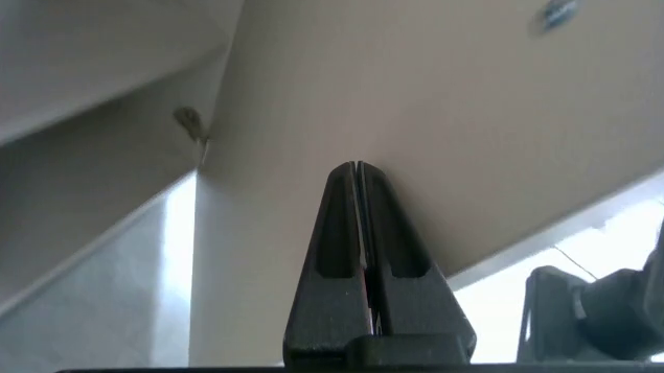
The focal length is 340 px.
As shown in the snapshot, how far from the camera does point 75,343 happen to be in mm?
501

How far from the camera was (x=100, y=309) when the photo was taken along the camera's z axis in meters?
0.538

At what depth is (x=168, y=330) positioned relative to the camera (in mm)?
569

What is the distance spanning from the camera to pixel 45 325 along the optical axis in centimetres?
49.4

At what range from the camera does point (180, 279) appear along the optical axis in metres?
0.629

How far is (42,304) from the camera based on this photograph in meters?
0.506

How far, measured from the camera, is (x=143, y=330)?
552mm
